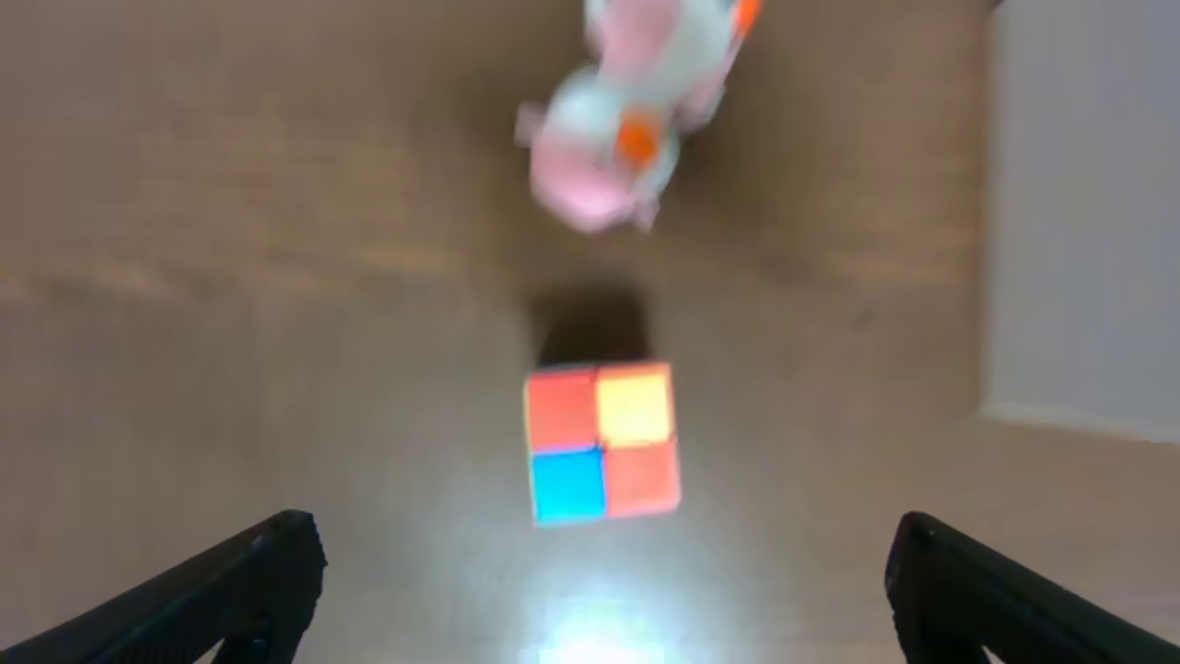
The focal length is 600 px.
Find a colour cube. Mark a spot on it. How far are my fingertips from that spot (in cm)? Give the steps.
Where the fingertips would meet: at (588, 545), depth: about 9.5 cm
Colour cube: at (600, 417), depth: about 20.3 cm
Forward = object depth - fingertip depth = 20.3 - 9.5 = 10.8 cm
Right of the fingertips: about 0.3 cm
Down from the fingertips: about -0.5 cm
Straight-line distance = sqrt(forward^2 + right^2 + down^2) = sqrt(10.8^2 + 0.3^2 + (-0.5)^2) = 10.8 cm
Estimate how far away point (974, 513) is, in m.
0.257
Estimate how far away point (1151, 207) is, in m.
0.257
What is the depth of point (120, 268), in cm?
24.9
